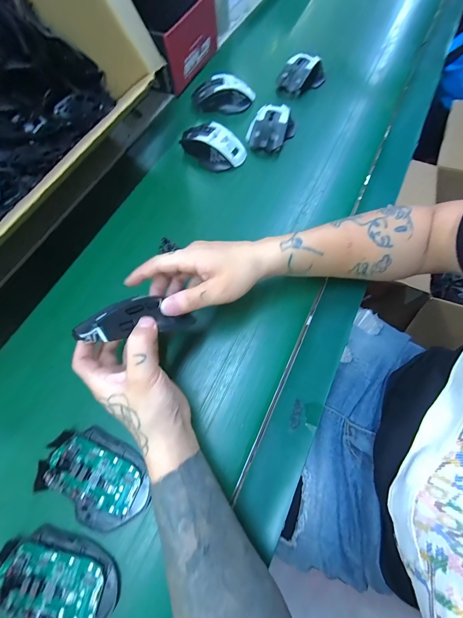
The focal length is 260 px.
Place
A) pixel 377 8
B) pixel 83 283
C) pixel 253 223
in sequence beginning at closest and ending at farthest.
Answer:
pixel 83 283 → pixel 253 223 → pixel 377 8

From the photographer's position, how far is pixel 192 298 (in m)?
0.248

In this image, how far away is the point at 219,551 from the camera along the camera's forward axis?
20.1cm

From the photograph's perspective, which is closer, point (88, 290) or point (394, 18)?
point (88, 290)

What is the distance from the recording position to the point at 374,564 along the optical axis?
0.340 meters

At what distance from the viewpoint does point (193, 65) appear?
1.700 feet

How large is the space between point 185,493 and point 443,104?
105.9 cm

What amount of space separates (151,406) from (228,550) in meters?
0.128

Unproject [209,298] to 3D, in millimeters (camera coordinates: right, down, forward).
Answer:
(-22, -10, 252)

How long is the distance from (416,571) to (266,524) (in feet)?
0.402

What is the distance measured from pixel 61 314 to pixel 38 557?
29.9 centimetres

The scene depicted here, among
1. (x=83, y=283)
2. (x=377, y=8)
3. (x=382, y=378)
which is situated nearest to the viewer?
(x=382, y=378)

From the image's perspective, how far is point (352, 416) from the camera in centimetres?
39.6

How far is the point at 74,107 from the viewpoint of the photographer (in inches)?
14.84

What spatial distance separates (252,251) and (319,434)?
31.1 cm

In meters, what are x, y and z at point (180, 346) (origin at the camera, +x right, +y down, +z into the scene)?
(-0.065, 0.048, 0.332)

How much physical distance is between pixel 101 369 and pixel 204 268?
5.36 inches

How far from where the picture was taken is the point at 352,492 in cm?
36.8

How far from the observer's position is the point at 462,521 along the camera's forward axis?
0.196m

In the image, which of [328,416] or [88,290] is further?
[88,290]

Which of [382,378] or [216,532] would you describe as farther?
[382,378]

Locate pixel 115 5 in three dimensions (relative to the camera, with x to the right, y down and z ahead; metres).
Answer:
(-0.182, -0.475, 0.406)

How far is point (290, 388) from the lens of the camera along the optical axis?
0.995 ft
